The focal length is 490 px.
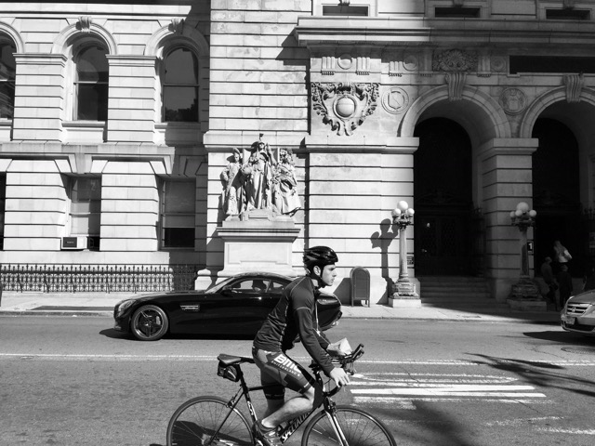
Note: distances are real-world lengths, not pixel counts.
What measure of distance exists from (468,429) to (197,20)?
19.7 meters

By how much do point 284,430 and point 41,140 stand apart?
19803mm

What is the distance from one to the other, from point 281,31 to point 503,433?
17.3m

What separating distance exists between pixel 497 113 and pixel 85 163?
1632 cm

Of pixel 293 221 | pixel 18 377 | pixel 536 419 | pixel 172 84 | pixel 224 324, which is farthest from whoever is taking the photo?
pixel 172 84

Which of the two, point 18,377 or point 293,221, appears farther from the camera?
point 293,221

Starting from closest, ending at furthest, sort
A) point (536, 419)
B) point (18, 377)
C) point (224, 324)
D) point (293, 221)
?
point (536, 419) → point (18, 377) → point (224, 324) → point (293, 221)

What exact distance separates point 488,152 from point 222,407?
1782cm

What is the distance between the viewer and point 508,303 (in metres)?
17.5

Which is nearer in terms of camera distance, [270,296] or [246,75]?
[270,296]

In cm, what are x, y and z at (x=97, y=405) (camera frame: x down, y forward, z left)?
(203, 544, 223)

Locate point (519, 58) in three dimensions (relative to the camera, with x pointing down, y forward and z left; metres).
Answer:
(-6.35, 18.84, -8.54)

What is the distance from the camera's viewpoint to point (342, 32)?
18203mm

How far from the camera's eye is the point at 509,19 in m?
18.4

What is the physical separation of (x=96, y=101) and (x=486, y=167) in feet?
54.2

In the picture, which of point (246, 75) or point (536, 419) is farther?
point (246, 75)

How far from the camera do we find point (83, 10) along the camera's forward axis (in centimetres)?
2033

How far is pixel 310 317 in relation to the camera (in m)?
3.59

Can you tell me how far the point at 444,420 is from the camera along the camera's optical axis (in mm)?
5176

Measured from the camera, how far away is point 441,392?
6.21 m

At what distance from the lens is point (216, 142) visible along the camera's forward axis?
18375mm

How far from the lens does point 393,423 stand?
5.06 metres

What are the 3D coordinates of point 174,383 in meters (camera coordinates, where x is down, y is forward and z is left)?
(2.11, 6.44, 1.62)
